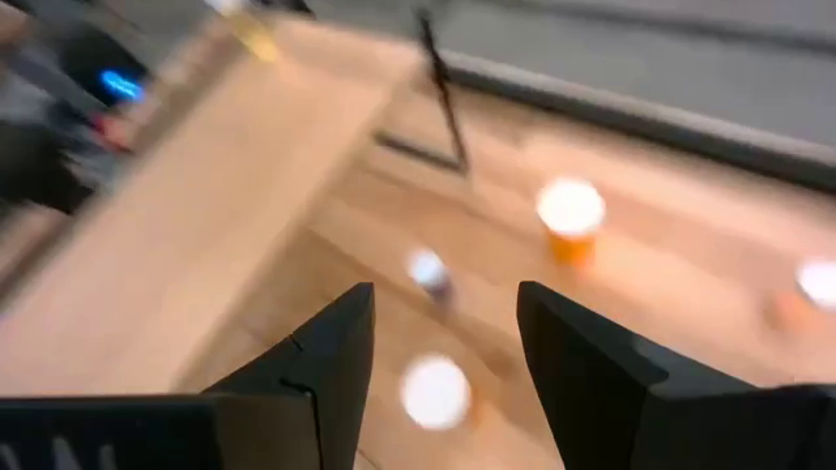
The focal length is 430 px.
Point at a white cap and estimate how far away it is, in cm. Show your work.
Pixel: (434, 385)
Endpoints: (435, 355), (435, 430)
Size in pixels = 430 - 355 = 75 px
Real size ≈ 4.5 cm
Depth = focal length · real size / size in pixels = 430 · 4.5 / 75 = 25.8 cm
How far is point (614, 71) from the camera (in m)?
1.416
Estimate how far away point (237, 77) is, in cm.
36.2
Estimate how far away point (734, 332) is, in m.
0.292
